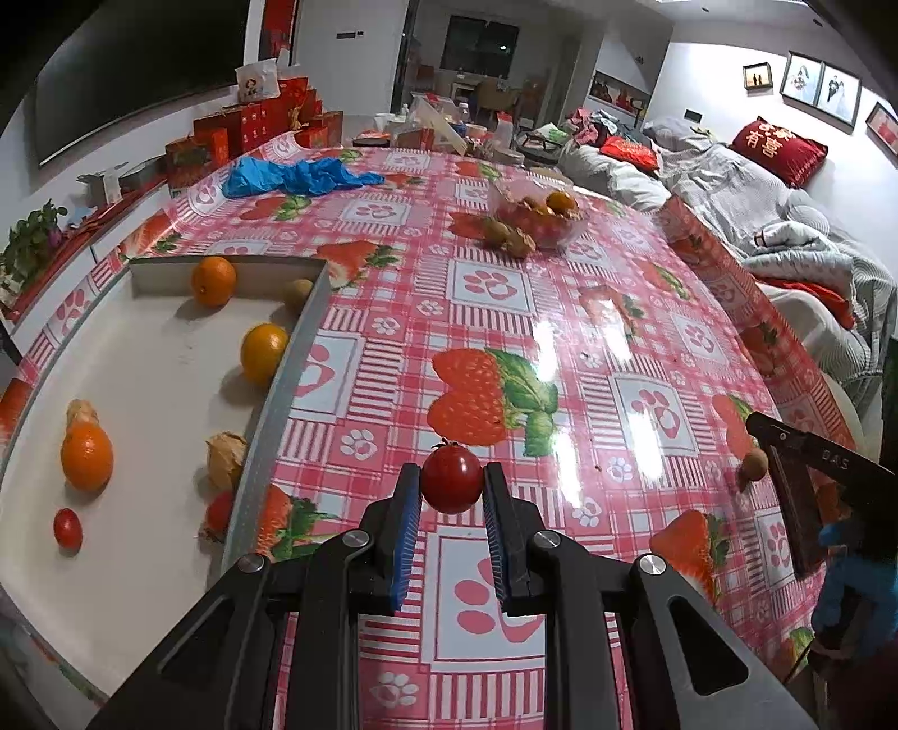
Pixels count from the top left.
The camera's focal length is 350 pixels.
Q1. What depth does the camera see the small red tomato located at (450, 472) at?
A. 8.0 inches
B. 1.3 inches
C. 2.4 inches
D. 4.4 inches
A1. D.

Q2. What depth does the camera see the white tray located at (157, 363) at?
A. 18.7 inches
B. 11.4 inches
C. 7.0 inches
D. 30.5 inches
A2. C.

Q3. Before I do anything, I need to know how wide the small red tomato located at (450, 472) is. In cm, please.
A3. 2.2 centimeters.

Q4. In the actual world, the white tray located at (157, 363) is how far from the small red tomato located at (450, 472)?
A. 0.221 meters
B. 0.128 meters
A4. A.

